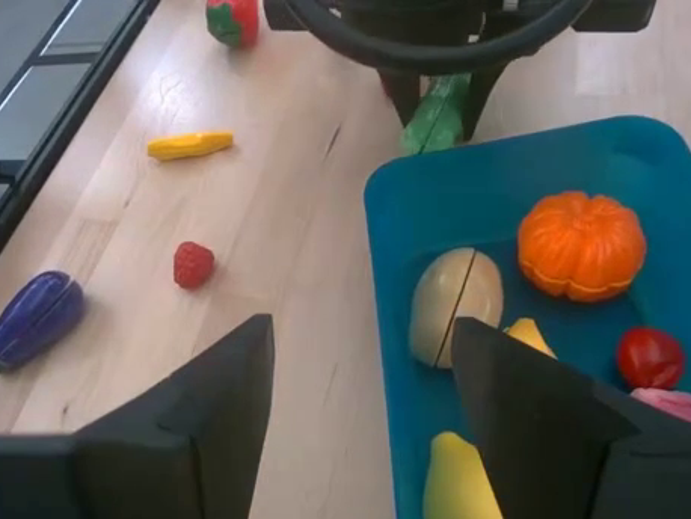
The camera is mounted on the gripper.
lateral gap from the gripper to the orange pumpkin at column 581, row 240 ... Right 0.104 meters.
fingertip move to the red tomato at column 649, row 358 ... Right 0.126 meters, down 0.048 meters and forward 0.078 meters.
gripper advance needed to reach the orange pumpkin at column 581, row 240 ... 0.106 meters.
